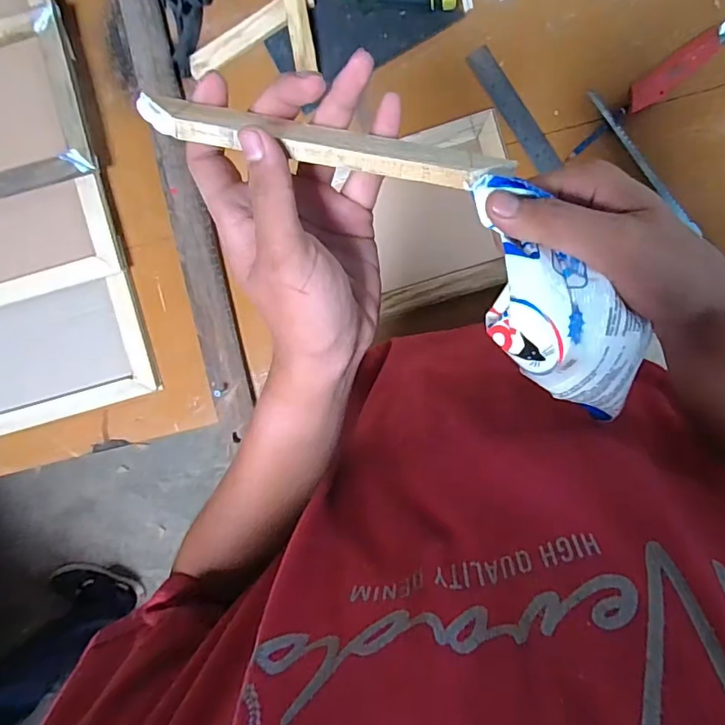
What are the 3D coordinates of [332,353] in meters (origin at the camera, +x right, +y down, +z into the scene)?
(-0.015, -0.006, 0.275)

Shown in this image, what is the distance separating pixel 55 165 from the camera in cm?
63.9

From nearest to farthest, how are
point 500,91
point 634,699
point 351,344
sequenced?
1. point 634,699
2. point 351,344
3. point 500,91

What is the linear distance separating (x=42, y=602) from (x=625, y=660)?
6.586ft

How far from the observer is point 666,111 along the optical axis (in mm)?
537

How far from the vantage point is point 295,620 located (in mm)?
242

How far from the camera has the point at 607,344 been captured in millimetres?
238

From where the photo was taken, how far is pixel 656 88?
1.719ft

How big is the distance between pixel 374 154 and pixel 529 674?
232 mm

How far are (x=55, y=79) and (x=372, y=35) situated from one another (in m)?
0.388

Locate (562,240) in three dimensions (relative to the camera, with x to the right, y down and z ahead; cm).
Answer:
(9.5, -5.9, 22.8)

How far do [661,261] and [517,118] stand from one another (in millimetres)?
429

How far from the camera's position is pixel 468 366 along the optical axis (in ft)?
1.256

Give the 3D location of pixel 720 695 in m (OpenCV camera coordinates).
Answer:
(0.124, 0.114, 0.175)

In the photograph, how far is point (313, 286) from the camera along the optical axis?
247 mm

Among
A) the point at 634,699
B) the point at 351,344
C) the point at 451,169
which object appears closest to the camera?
the point at 634,699

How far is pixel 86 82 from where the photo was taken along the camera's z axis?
64.2cm

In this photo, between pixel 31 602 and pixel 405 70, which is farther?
pixel 31 602

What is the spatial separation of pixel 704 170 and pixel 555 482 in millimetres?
497

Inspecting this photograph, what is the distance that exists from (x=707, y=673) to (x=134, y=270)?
27.47 inches

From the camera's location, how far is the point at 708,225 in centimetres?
54.3

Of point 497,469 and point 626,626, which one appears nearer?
point 626,626

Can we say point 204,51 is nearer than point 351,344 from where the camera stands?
No
